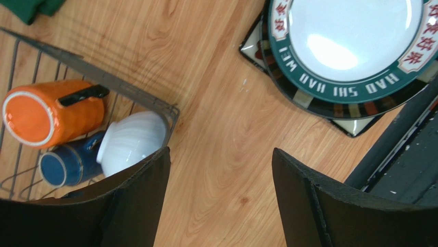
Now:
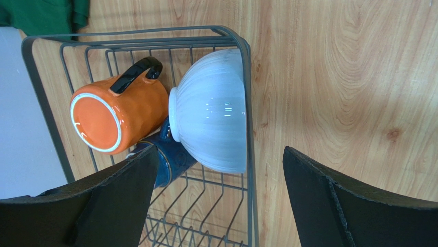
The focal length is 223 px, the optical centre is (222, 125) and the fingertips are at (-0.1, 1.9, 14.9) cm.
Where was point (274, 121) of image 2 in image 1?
[177, 163]
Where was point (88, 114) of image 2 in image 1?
[24, 109]
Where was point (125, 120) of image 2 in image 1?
[60, 128]
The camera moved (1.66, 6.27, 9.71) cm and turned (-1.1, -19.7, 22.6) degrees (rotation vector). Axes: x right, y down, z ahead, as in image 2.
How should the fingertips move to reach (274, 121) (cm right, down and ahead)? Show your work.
In image 1: (177, 163)
Lens distortion: small
Without the rotation = (177, 163) rotated by (1.1, 19.7, -22.6) degrees = (270, 158)
Parallax in y = 158 − 121 = 37 px
Pixels from centre = 158 − 125 = 33 px
Depth = (focal length × move down − pixels from centre × move ahead) / parallax = (223 × 6.27 − 33 × 9.71) / 37 = (1398.21 − 320.43) / 37 = 1077.78 / 37 = 29.1 cm
Right of the camera = (x − centre x) × depth / focal length = (274 − 222) × 29.1 / 223 = 6.8 cm
Down from the camera = (y − centre y) × depth / focal length = (121 − 125) × 29.1 / 223 = -0.5 cm
From the fingertips = (right, down, depth) − fingertips = (6.8, -0.5, 29.1) − (-0.1, 1.9, 14.9) = (6.9, -2.4, 14.2) cm
Between the fingers? no
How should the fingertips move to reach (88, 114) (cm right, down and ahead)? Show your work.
In image 1: (24, 109)
Lens distortion: small
Without the rotation = (24, 109) rotated by (1.1, 19.7, -22.6) degrees = (137, 157)
Parallax in x = 137 − 88 = 49 px
Pixels from centre = 137 − 222 = -85 px
Depth = (focal length × move right − pixels from centre × move ahead) / parallax = (223 × 1.66 − (-85) × 9.71) / 49 = (370.18 − (-825.35)) / 49 = 1195.53 / 49 = 24.4 cm
Right of the camera = (x − centre x) × depth / focal length = (88 − 222) × 24.4 / 223 = -14.7 cm
Down from the camera = (y − centre y) × depth / focal length = (114 − 125) × 24.4 / 223 = -1.2 cm
From the fingertips = (right, down, depth) − fingertips = (-14.7, -1.2, 24.4) − (-0.1, 1.9, 14.9) = (-14.6, -3.1, 9.5) cm
Between the fingers? no
